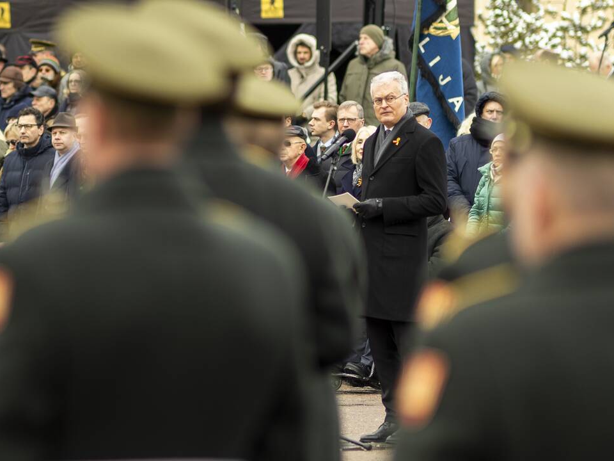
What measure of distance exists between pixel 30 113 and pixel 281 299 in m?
16.6

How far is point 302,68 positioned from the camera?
2658 centimetres

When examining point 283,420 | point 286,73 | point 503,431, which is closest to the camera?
point 503,431

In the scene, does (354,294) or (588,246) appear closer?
(588,246)

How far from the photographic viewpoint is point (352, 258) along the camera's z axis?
7712 mm

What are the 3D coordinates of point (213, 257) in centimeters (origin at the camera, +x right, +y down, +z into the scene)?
(-16, 5, 447)

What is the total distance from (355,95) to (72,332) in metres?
19.9

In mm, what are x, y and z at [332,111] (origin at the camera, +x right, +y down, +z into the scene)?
(197, -927, 20564)

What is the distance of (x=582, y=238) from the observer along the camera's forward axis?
12.5 feet

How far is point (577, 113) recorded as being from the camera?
3.90 metres

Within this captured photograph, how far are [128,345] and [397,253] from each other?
33.9 ft

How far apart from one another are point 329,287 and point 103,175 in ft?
8.28

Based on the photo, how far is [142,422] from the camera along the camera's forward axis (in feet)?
14.5

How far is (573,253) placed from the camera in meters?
3.80

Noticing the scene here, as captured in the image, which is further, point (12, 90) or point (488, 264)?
point (12, 90)

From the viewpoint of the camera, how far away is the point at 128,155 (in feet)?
14.6

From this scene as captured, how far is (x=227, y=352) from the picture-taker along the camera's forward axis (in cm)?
447

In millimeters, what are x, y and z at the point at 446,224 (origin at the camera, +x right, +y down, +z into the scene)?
(918, -40, 17302)

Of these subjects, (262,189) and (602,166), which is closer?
(602,166)

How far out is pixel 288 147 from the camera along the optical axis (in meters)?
16.7

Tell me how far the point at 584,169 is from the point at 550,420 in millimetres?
395

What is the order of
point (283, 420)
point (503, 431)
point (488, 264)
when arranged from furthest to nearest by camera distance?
point (488, 264), point (283, 420), point (503, 431)

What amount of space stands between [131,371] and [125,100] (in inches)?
17.7
